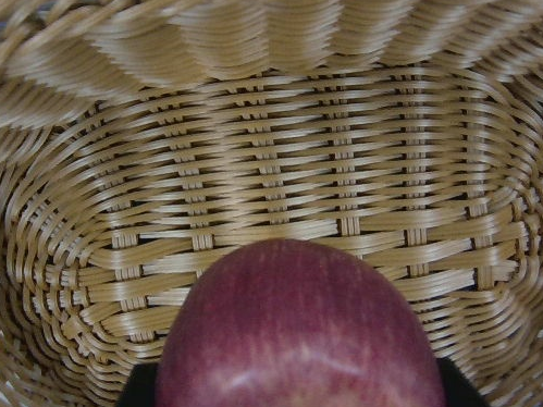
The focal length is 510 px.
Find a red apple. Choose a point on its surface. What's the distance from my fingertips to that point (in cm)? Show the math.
Where the fingertips would meet: at (289, 378), depth ≈ 16.0 cm
Red apple: at (297, 354), depth ≈ 11.5 cm
Forward = object depth - fingertip depth = 11.5 - 16.0 = -4.5 cm
Right of the fingertips ≈ -0.2 cm
Down from the fingertips ≈ -2.2 cm
Distance = sqrt(forward^2 + right^2 + down^2) = sqrt((-4.5)^2 + (-0.2)^2 + (-2.2)^2) = 5.0 cm
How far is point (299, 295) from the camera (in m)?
0.126
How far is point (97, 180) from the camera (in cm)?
20.4
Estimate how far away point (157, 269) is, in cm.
21.6
